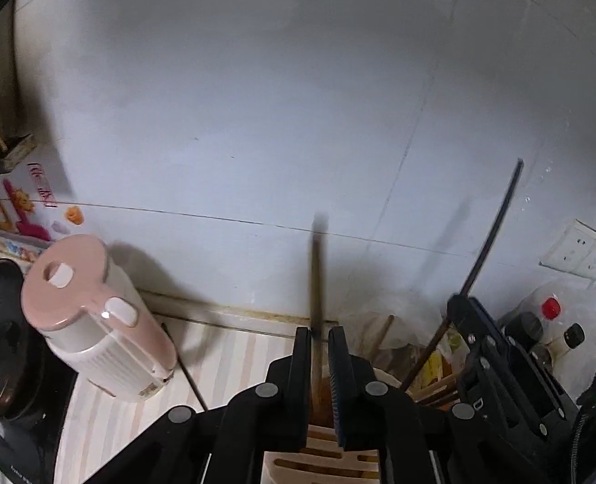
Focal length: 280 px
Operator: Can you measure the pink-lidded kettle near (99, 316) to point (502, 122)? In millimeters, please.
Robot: 379 millimetres.
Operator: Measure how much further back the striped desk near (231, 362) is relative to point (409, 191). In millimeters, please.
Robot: 150 millimetres.
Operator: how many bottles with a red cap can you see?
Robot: just one
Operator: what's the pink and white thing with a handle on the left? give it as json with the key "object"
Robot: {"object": "kettle"}
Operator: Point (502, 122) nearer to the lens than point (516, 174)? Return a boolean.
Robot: True
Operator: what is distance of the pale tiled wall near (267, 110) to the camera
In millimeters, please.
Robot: 197 millimetres.
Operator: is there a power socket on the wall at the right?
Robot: yes, there's a white socket plate on the wall at the right.
